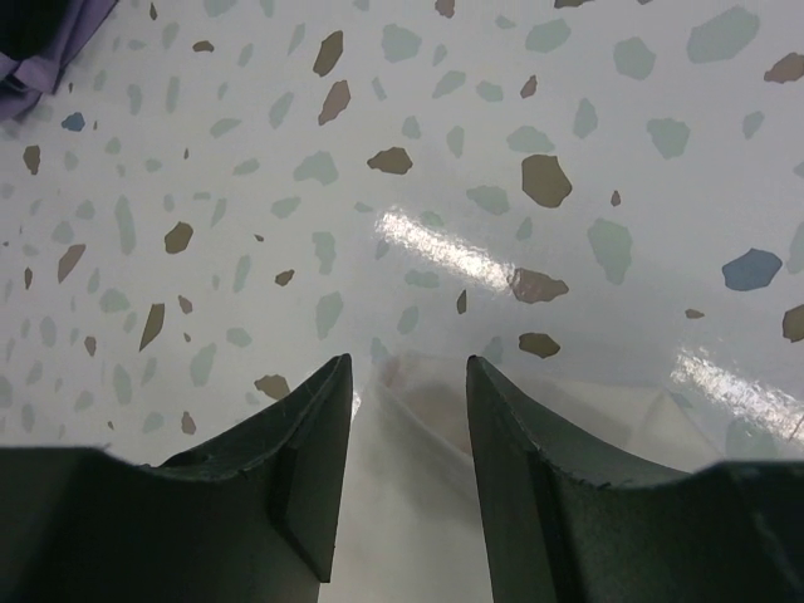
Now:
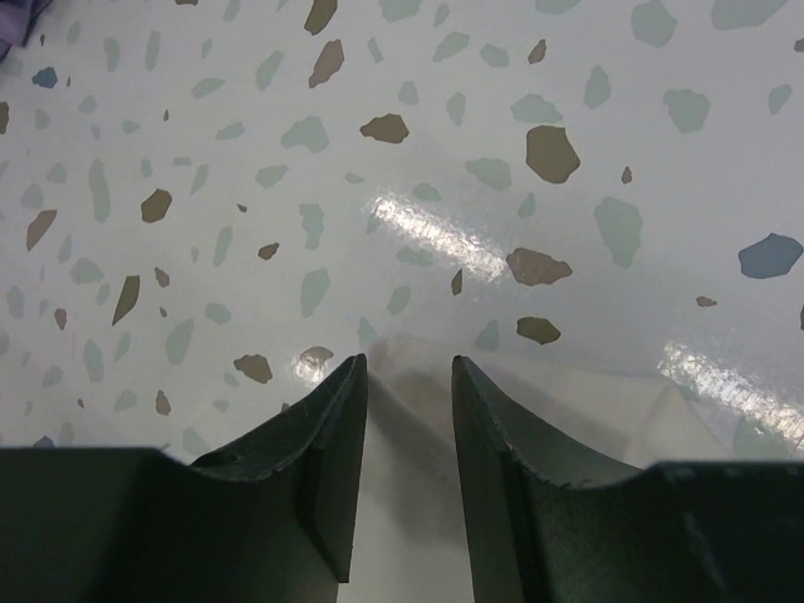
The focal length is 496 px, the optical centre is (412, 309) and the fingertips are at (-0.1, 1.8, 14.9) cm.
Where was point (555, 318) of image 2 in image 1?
[555, 333]
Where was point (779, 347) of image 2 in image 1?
[764, 355]
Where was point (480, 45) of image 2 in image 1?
[476, 82]
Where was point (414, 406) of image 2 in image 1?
[426, 420]
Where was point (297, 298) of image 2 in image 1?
[312, 321]
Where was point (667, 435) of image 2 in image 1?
[664, 440]
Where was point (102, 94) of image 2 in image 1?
[126, 136]
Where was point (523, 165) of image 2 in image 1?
[519, 191]
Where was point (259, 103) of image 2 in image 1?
[272, 140]
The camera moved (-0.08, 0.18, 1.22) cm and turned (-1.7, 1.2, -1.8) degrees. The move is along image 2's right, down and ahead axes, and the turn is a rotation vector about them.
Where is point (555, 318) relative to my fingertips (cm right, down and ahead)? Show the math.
In image 1: (555, 333)
Lens distortion: small
With the camera's turn undone = (555, 333) rotated by (1.7, -1.2, 1.8) degrees = (543, 322)
Parallax in x = 543 - 555 = -12 px
Pixels from centre = 543 - 412 = 131 px
Depth = (focal length * move right - pixels from centre * move ahead) / parallax = (496 * (-0.08) - 131 * 1.22) / (-12) = (-39.68 - 159.82) / (-12) = -199.5 / (-12) = 16.6 cm
Right of the camera = (x - centre x) * depth / focal length = (555 - 412) * 16.6 / 496 = 4.8 cm
Down from the camera = (y - centre y) * depth / focal length = (318 - 309) * 16.6 / 496 = 0.3 cm
Offset = (right, down, depth) - fingertips = (4.8, 0.3, 16.6) - (-0.1, 1.8, 14.9) = (4.9, -1.5, 1.7) cm
Between the fingers? no
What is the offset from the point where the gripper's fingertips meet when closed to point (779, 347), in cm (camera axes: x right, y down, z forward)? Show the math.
In image 1: (764, 355)
Lens distortion: small
With the camera's turn undone = (764, 355) rotated by (1.7, -1.2, 1.8) degrees = (746, 350)
Parallax in x = 746 - 779 = -33 px
Pixels from centre = 746 - 412 = 334 px
Depth = (focal length * move right - pixels from centre * move ahead) / parallax = (496 * (-0.08) - 334 * 1.22) / (-33) = (-39.68 - 407.48) / (-33) = -447.16 / (-33) = 13.6 cm
Right of the camera ~ 10.3 cm
Down from the camera ~ 1.1 cm
Offset = (right, down, depth) - fingertips = (10.3, 1.1, 13.6) - (-0.1, 1.8, 14.9) = (10.4, -0.7, -1.3) cm
Between the fingers? no
